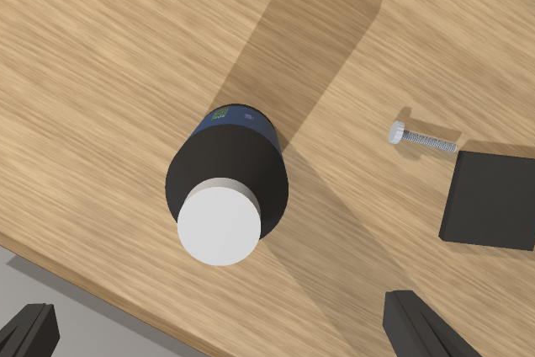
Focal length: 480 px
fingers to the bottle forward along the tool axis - 0.065 m
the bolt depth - 0.304 m
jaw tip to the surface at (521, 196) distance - 0.279 m
